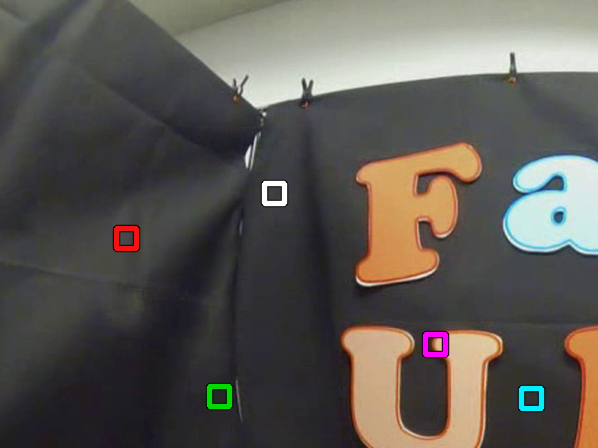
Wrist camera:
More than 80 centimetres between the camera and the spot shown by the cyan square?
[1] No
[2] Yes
1

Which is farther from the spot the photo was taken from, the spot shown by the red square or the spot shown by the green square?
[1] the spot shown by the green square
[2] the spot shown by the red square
1

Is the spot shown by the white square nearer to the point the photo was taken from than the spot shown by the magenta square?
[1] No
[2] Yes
1

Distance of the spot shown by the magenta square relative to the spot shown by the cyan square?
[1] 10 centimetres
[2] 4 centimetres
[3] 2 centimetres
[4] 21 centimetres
4

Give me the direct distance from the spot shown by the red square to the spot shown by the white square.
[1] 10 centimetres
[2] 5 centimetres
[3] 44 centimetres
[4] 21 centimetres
3

